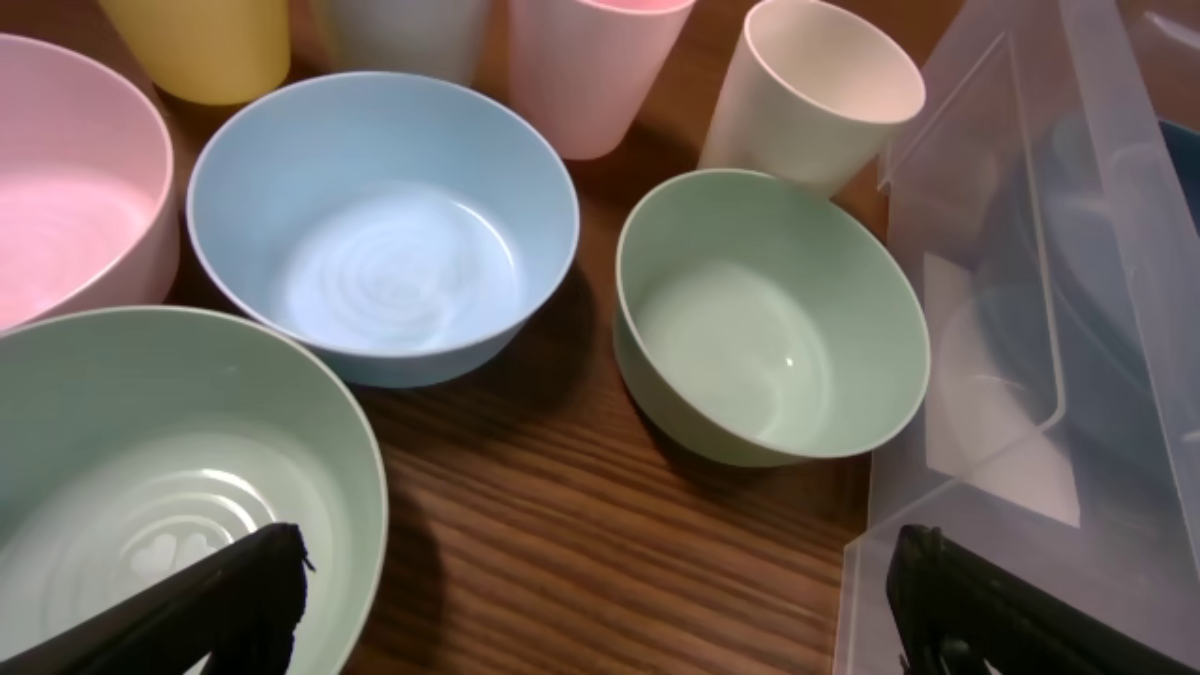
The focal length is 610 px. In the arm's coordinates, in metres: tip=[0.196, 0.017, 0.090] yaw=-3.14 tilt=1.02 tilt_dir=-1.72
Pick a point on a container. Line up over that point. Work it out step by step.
Container: at (1039, 462)
Going straight down, the gripper lands at: (515, 627)
Gap right in the image ~ 0.110 m
Gap up in the image ~ 0.029 m
Image right, in the arm's axes = (cos(yaw), sin(yaw)) = (cos(-3.14), sin(-3.14)) = (-1.000, -0.002)
Image up, in the arm's axes = (-sin(yaw), cos(yaw)) = (0.002, -1.000)
Move = gap right * image right + gap up * image up = 0.110 * (-1.000, -0.002) + 0.029 * (0.002, -1.000) = (-0.110, -0.029) m
Target = tip + move = (0.196, 0.017) + (-0.110, -0.029) = (0.086, -0.012) m
Length of the move = sqrt((-0.110)**2 + (-0.029)**2) = 0.114 m
Lined up before moving (within 0.02 m)? 0.114 >= 0.02, so no
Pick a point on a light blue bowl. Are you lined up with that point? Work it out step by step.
Light blue bowl: at (385, 207)
Going straight down, the gripper lands at: (515, 627)
Gap right in the image ~ -0.066 m
Gap up in the image ~ 0.153 m
Image right, in the arm's axes = (cos(yaw), sin(yaw)) = (cos(-3.14), sin(-3.14)) = (-1.000, -0.002)
Image up, in the arm's axes = (-sin(yaw), cos(yaw)) = (0.002, -1.000)
Move = gap right * image right + gap up * image up = -0.066 * (-1.000, -0.002) + 0.153 * (0.002, -1.000) = (0.066, -0.153) m
Target = tip + move = (0.196, 0.017) + (0.066, -0.153) = (0.262, -0.136) m
Length of the move = sqrt(0.066**2 + (-0.153)**2) = 0.167 m
Lined up (within 0.02 m)? 0.167 >= 0.02, so no
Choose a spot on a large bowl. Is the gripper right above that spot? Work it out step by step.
Large bowl: at (184, 432)
Going straight down, the gripper lands at: (515, 627)
Gap right in the image ~ -0.105 m
Gap up in the image ~ 0.049 m
Image right, in the arm's axes = (cos(yaw), sin(yaw)) = (cos(-3.14), sin(-3.14)) = (-1.000, -0.002)
Image up, in the arm's axes = (-sin(yaw), cos(yaw)) = (0.002, -1.000)
Move = gap right * image right + gap up * image up = -0.105 * (-1.000, -0.002) + 0.049 * (0.002, -1.000) = (0.105, -0.049) m
Target = tip + move = (0.196, 0.017) + (0.105, -0.049) = (0.301, -0.032) m
Length of the move = sqrt(0.105**2 + (-0.049)**2) = 0.116 m
Lined up (within 0.02 m)? 0.116 >= 0.02, so no
